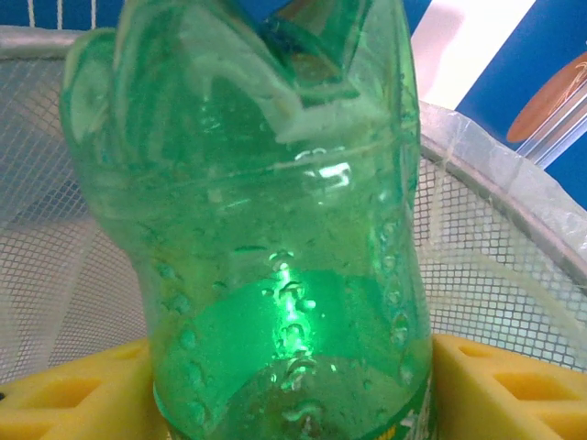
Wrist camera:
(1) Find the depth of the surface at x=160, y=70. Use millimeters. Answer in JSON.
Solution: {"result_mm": 77}
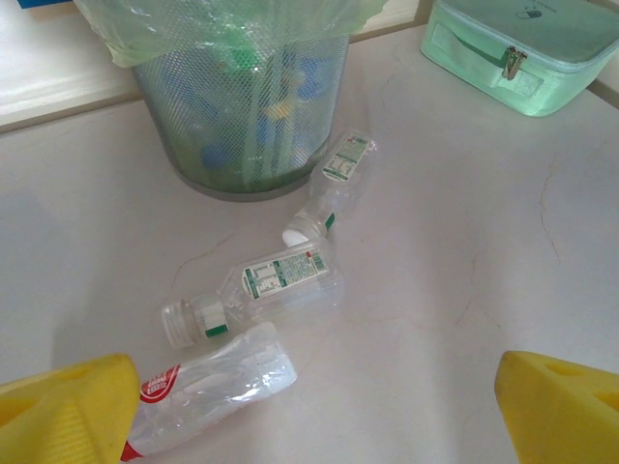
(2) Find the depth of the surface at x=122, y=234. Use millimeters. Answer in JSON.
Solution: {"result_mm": 422}
